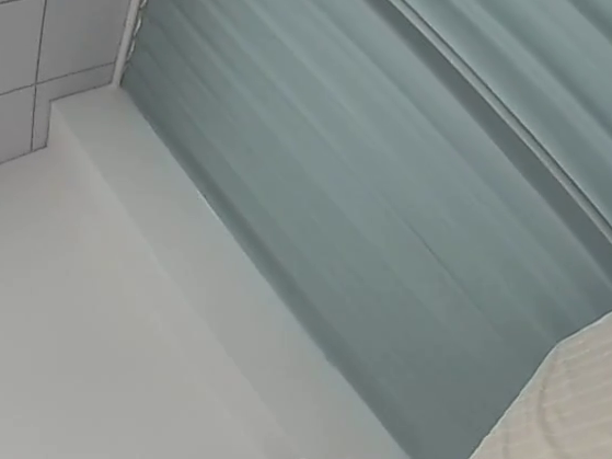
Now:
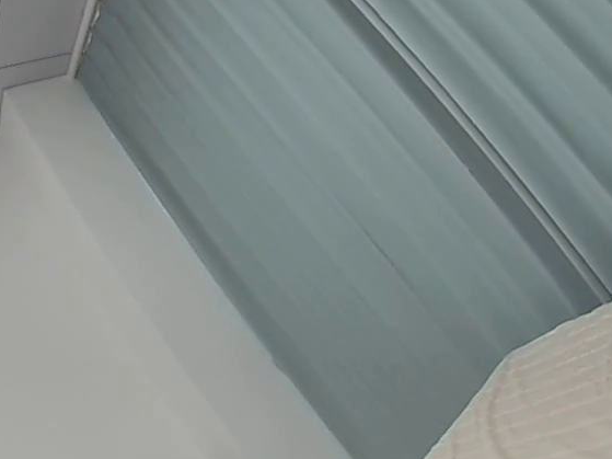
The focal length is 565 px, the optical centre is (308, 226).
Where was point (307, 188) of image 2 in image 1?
[353, 186]
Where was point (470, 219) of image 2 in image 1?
[515, 211]
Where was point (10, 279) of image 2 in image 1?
[65, 285]
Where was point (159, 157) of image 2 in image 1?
[206, 160]
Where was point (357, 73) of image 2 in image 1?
[398, 72]
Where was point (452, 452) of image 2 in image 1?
[503, 442]
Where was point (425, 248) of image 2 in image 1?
[472, 241]
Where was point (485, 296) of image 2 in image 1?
[533, 287]
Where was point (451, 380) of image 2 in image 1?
[501, 371]
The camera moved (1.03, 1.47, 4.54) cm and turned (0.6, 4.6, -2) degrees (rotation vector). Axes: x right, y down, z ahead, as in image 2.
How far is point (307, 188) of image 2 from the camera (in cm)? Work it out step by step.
Same point in image 1: (353, 186)
Lens distortion: small
With the camera's turn undone = (353, 186) rotated by (-0.6, -4.6, 2) degrees = (309, 193)
Shift in y = 193 - 188 = 5 px, too small to triangulate
Depth ≈ 231.8 cm
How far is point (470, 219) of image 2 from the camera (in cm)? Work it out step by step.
Same point in image 1: (515, 211)
Lens distortion: too large to triangulate
Depth ≈ 187.5 cm
